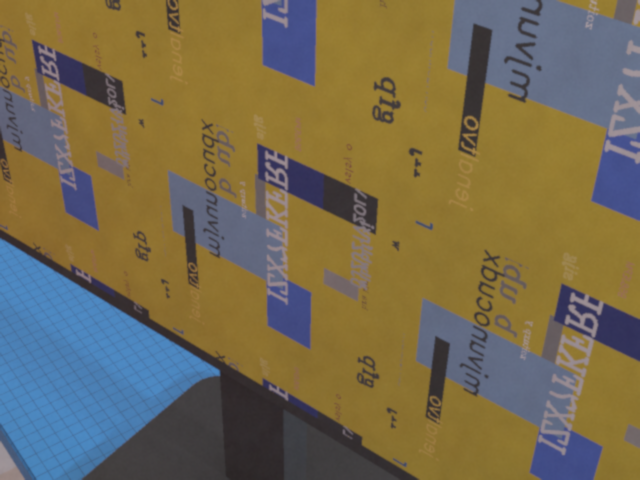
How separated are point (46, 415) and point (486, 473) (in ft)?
1.324

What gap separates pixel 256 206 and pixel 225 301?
0.089 m

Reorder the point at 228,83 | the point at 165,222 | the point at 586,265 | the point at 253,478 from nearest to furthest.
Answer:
the point at 586,265 → the point at 228,83 → the point at 165,222 → the point at 253,478

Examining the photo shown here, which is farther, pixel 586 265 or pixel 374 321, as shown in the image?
pixel 374 321

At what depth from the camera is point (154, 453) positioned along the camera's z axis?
2.590ft

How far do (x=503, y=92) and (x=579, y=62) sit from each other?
39 mm

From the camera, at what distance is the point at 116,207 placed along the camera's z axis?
0.662 m

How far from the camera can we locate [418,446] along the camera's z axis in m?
0.591

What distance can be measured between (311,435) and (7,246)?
370mm

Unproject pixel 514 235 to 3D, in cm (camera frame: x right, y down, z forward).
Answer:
(8.6, -0.2, 46.8)

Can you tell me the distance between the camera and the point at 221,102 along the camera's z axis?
547mm

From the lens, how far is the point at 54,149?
673 mm

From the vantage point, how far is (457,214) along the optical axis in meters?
0.483

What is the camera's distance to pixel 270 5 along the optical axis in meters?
0.490

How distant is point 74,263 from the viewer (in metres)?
0.733

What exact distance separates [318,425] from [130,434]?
228 millimetres

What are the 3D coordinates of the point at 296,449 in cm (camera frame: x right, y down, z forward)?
(-1.6, 14.3, 72.1)

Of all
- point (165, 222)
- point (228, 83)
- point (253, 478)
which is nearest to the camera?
point (228, 83)

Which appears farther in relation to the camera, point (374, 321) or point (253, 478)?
point (253, 478)

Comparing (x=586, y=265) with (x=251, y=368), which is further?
(x=251, y=368)

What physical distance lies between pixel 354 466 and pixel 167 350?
20.1 centimetres

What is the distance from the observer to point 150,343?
0.894 m

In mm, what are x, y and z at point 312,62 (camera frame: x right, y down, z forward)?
(-4, -83, 491)
